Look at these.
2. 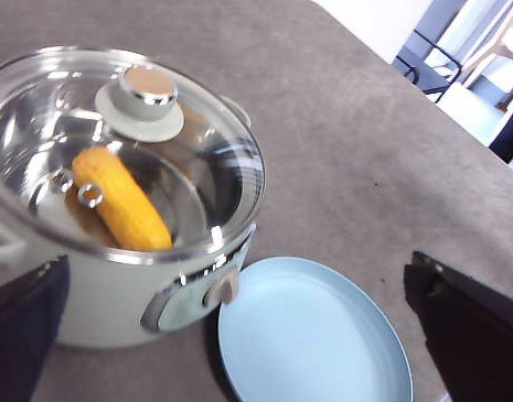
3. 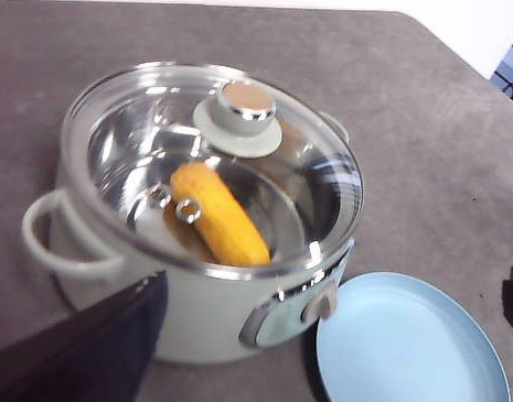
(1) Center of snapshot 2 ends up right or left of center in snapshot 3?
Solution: Right
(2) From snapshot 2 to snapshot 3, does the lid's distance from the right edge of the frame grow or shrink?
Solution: Shrink
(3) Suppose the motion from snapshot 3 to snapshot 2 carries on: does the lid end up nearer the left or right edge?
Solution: Left
